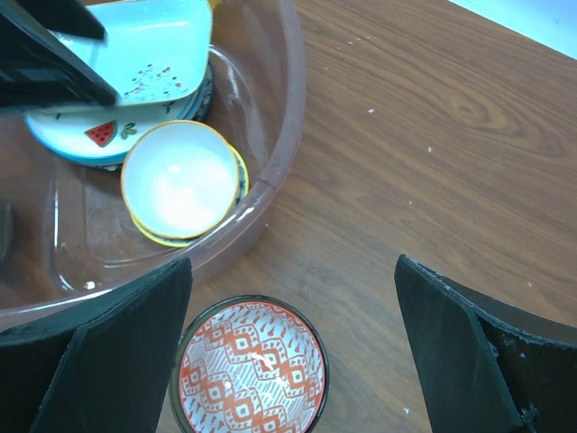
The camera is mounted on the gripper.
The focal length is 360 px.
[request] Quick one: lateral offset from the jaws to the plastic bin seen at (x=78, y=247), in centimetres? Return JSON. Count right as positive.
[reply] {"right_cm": -24}
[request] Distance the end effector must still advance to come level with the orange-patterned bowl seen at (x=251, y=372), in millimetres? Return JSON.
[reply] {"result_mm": 21}
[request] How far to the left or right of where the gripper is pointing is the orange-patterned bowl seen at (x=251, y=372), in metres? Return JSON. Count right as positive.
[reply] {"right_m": -0.04}
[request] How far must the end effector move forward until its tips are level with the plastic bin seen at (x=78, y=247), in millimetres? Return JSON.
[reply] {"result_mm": 144}
